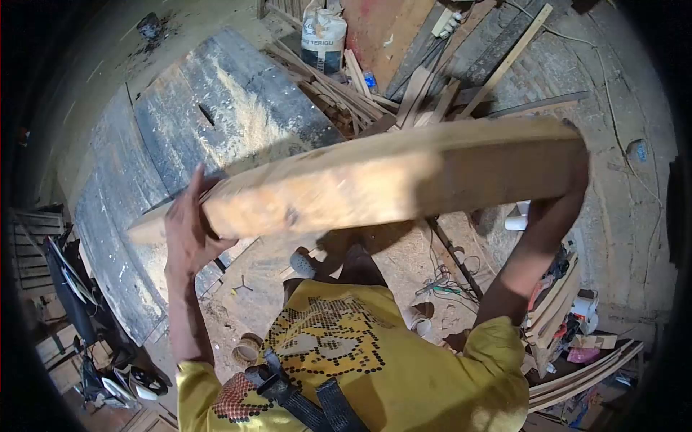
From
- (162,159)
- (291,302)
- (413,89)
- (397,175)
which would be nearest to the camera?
(397,175)

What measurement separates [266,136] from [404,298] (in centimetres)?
139.2

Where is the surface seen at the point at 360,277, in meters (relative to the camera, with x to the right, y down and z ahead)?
(0.048, 0.210, 0.694)

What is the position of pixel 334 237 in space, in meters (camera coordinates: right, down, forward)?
(-0.072, 0.160, 1.414)

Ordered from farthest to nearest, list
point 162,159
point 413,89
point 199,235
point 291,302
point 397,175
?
point 413,89 > point 162,159 > point 291,302 > point 199,235 > point 397,175

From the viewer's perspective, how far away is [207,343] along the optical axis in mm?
298

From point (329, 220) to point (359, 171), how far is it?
6.7 centimetres

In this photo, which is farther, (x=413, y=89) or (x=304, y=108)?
(x=413, y=89)

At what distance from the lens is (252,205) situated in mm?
236

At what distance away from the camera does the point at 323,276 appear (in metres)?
1.46

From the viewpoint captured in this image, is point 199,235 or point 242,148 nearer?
point 199,235

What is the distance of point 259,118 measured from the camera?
0.63 m

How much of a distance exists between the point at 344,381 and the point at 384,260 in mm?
1328

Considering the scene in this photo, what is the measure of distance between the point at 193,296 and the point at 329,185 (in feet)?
1.00

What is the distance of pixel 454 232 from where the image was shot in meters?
1.56

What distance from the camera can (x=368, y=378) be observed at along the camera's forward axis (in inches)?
7.37

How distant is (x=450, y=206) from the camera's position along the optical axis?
191mm

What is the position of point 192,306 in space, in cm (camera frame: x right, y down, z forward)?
(-25.6, 15.7, 27.8)

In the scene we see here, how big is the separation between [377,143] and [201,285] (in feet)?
2.35

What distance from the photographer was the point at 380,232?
1.48 m

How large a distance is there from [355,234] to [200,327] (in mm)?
1198

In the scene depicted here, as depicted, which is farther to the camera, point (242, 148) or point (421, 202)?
point (242, 148)

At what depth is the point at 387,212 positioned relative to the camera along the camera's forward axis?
8.26 inches
